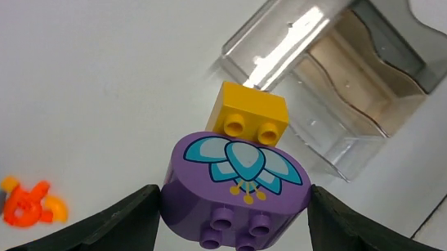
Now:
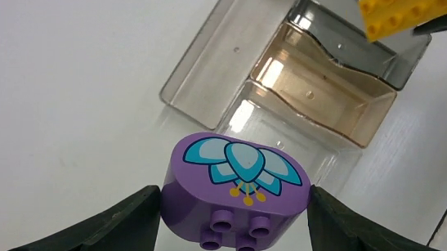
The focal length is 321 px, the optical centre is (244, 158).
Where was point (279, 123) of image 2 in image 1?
[314, 102]
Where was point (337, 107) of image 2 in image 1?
[366, 99]
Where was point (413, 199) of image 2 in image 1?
[411, 193]
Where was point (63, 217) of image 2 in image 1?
[98, 146]
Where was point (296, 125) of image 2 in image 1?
[328, 106]
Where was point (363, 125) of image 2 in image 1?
[387, 119]
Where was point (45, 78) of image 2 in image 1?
[106, 7]
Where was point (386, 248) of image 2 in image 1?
on the gripper
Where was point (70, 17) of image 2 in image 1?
out of view
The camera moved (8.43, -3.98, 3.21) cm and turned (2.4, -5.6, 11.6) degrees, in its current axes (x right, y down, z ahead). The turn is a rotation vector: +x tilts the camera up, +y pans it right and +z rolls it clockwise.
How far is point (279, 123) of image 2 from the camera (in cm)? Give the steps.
Match in image 1: (314, 102)
Lens distortion: small
With the camera's turn undone = (314, 102) rotated by (-2.4, 5.6, -11.6) degrees = (335, 98)
Shift in x = 335 - 279 = 56 px
Pixels from centre = 335 - 244 = 91 px
Depth = (focal length * move right - pixels from centre * move ahead) / shift = (321 * 8.43 - 91 * 3.21) / 56 = (2706.03 - 292.11) / 56 = 2413.92 / 56 = 43.1 cm
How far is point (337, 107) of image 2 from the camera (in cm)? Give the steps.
Match in image 1: (366, 99)
Lens distortion: small
With the camera's turn undone = (366, 99) rotated by (-2.4, 5.6, -11.6) degrees = (388, 83)
Shift in x = 388 - 337 = 51 px
Pixels from centre = 388 - 244 = 144 px
Depth = (focal length * move right - pixels from centre * move ahead) / shift = (321 * 8.43 - 144 * 3.21) / 51 = (2706.03 - 462.24) / 51 = 2243.79 / 51 = 44.0 cm
